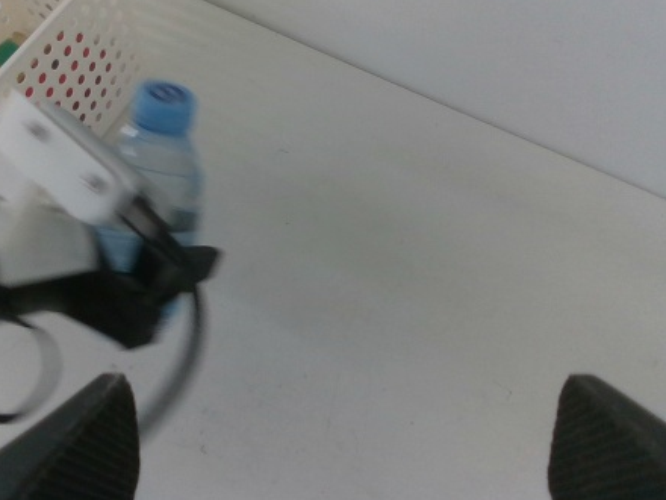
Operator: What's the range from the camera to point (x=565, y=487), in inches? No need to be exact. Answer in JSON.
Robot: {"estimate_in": 4}
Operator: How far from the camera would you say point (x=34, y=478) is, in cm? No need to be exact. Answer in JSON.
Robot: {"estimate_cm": 8}
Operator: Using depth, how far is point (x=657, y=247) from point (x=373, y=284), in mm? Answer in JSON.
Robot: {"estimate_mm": 224}
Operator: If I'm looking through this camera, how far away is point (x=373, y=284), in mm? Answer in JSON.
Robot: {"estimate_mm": 538}
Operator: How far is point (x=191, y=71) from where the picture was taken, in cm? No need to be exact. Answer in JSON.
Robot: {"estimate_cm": 64}
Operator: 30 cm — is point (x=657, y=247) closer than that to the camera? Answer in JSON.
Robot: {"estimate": false}
